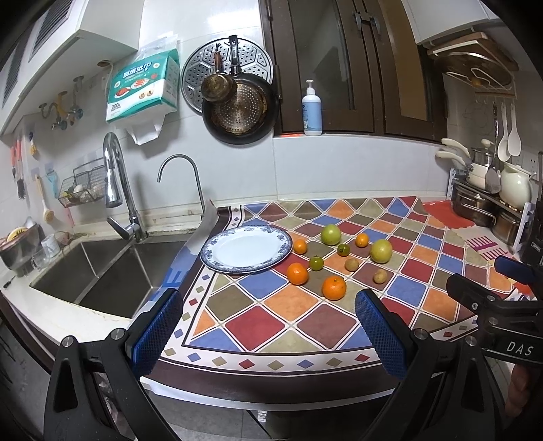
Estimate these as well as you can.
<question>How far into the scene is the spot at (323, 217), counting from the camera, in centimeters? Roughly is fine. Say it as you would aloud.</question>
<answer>Sixty-four centimetres</answer>
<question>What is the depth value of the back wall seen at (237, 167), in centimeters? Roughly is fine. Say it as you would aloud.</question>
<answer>Sixty-five centimetres</answer>
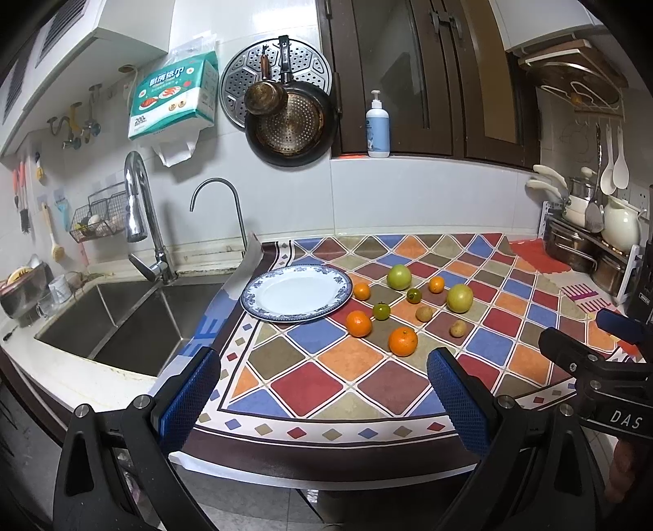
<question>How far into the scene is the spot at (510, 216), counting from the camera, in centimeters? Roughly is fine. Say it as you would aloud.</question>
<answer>Sixty-three centimetres</answer>
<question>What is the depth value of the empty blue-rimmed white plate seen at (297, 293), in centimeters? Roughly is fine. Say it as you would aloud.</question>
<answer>Fifty centimetres</answer>
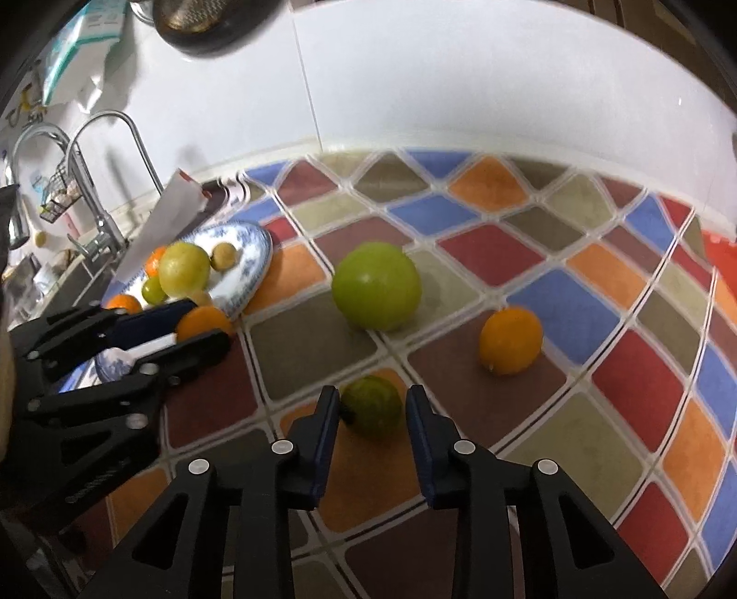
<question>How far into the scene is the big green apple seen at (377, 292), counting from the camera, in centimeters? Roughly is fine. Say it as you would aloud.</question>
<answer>Fourteen centimetres</answer>
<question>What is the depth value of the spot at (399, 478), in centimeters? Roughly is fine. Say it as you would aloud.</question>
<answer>Eleven centimetres</answer>
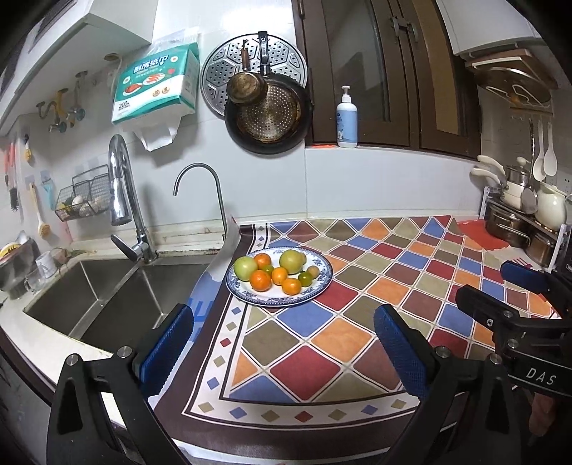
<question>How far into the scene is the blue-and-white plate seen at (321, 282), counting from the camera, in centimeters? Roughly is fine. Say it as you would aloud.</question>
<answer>Forty-one centimetres</answer>
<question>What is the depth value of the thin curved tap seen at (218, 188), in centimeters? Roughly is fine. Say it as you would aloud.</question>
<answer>Fifty-two centimetres</answer>
